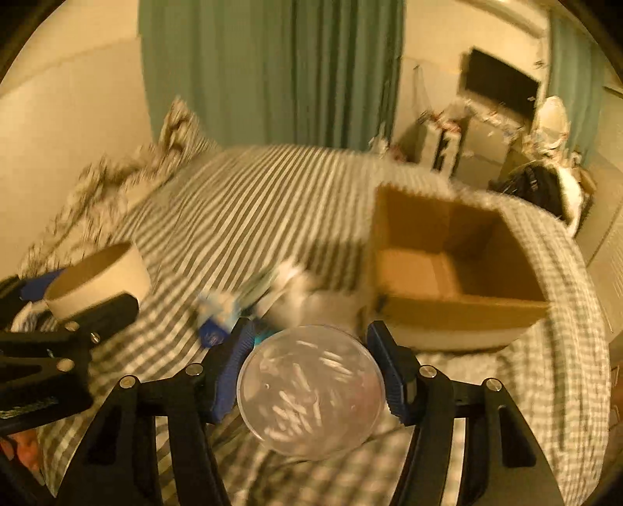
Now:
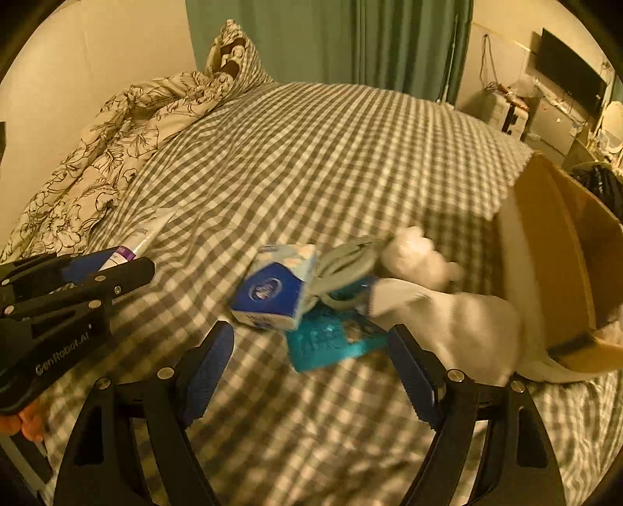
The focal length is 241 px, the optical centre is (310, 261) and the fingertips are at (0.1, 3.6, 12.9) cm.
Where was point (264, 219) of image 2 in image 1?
[200, 265]
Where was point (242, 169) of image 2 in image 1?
[188, 230]
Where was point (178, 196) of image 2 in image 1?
[144, 253]
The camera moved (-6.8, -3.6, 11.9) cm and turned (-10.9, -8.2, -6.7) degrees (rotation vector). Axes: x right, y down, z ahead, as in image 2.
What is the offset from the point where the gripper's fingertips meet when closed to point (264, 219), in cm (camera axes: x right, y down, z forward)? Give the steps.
Match in image 1: (200, 265)
Lens distortion: too large to triangulate
Depth: about 23.3 cm
Right of the camera = (x - centre x) * depth / focal length = (264 - 310) * 23.3 / 241 = -4.4 cm
Down from the camera = (y - centre y) * depth / focal length = (219 - 261) * 23.3 / 241 = -4.1 cm
From the fingertips = (right, down, depth) - fingertips = (-4.4, -4.1, 23.3) - (0.1, 3.6, 12.9) = (-4.5, -7.7, 10.4) cm
Is that point where the fingertips would close? no
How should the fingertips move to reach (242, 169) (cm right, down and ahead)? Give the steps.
Match in image 1: (188, 230)
Lens distortion: too large to triangulate
Depth: about 27.9 cm
Right of the camera: about -8.6 cm
Down from the camera: about -11.6 cm
From the fingertips = (right, down, depth) - fingertips = (-8.6, -11.6, 27.9) - (0.1, 3.6, 12.9) = (-8.7, -15.2, 15.0) cm
Is that point where the fingertips would close? no
